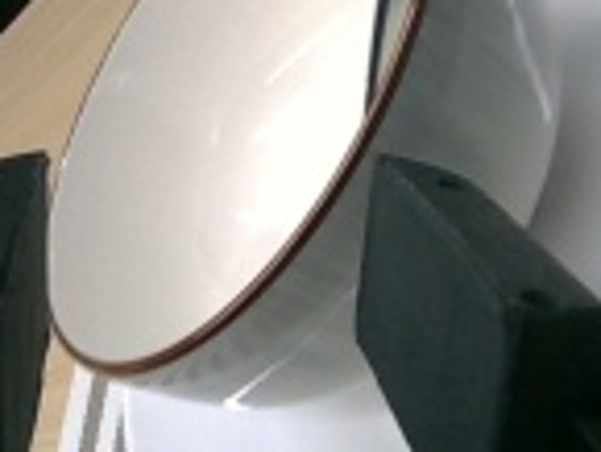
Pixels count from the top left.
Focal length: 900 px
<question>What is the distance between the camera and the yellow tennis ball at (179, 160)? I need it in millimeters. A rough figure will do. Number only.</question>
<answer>can't see any yellow tennis ball</answer>
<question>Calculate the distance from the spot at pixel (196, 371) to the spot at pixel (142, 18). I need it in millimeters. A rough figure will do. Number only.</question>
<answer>106</answer>
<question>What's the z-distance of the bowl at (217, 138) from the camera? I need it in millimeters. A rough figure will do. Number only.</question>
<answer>218</answer>
